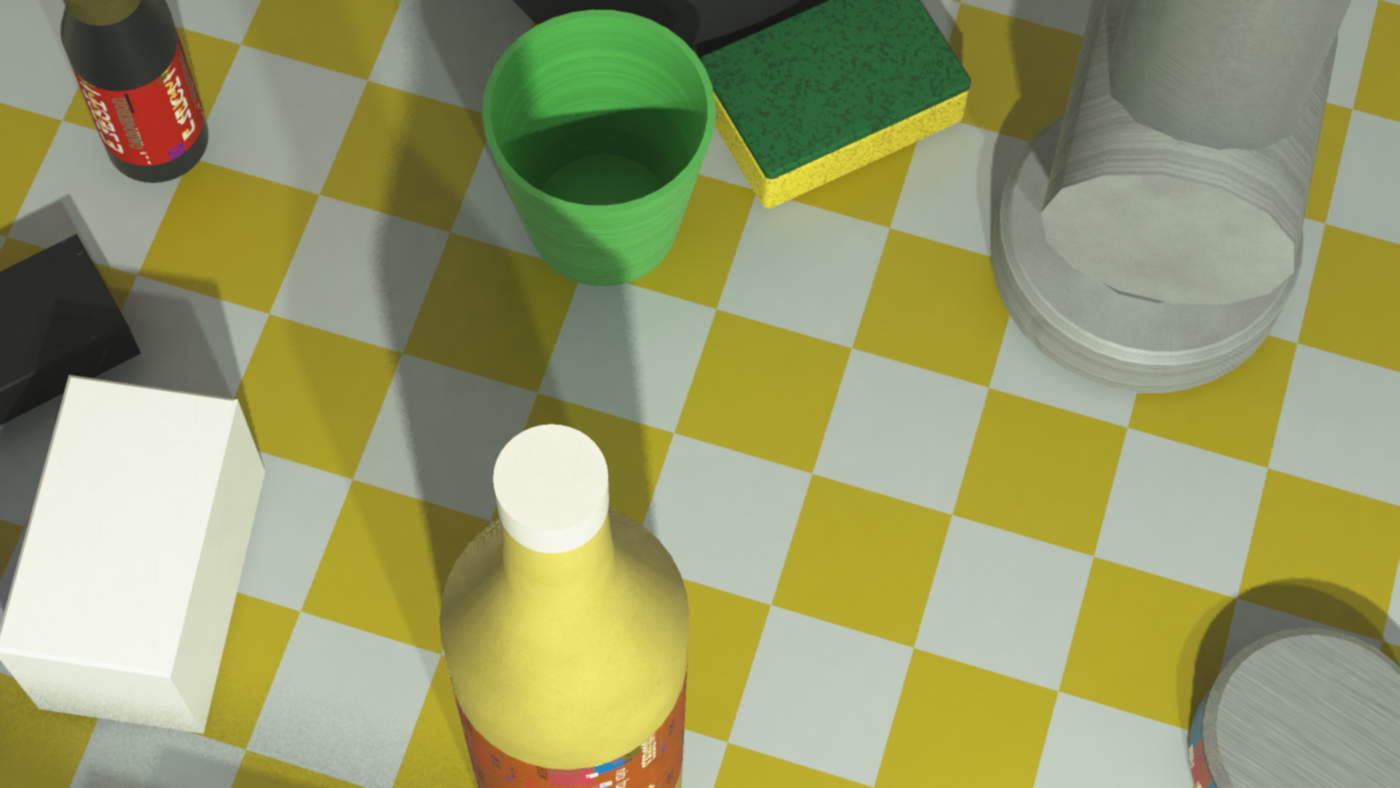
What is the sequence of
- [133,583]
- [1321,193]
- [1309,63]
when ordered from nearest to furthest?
[1309,63], [133,583], [1321,193]

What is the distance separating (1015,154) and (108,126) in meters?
0.369

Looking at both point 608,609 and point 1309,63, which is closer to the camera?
point 608,609

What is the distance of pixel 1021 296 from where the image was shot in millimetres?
983

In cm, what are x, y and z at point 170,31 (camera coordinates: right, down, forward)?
(-20.3, -13.9, 95.4)

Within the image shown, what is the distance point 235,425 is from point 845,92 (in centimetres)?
28.3

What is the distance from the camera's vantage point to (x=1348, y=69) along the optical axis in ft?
3.471

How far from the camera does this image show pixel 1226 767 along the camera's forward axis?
89.9 cm

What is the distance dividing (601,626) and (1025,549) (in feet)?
0.973

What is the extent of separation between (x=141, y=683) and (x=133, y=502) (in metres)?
0.065

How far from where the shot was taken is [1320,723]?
907mm

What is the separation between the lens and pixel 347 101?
1043 mm

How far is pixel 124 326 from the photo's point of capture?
97.0 centimetres

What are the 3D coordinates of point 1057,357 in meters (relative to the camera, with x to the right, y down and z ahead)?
(0.142, -0.014, 0.991)

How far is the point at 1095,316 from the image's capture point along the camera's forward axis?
38.21 inches

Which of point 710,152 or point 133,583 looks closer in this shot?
point 133,583

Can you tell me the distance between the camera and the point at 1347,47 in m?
1.062
